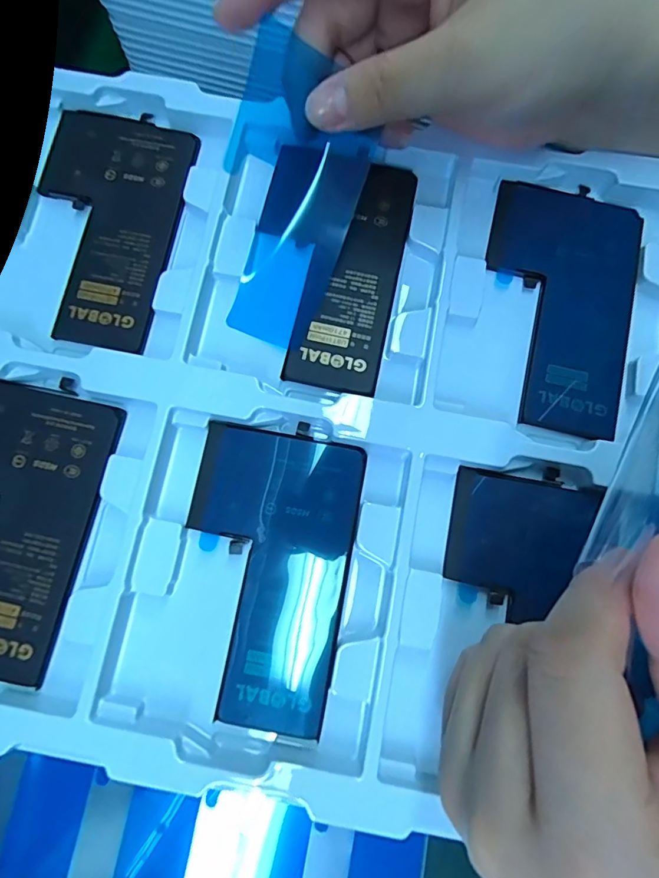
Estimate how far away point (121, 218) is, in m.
0.204
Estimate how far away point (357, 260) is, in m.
0.200
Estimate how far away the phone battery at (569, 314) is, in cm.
20.3
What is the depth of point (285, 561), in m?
0.179
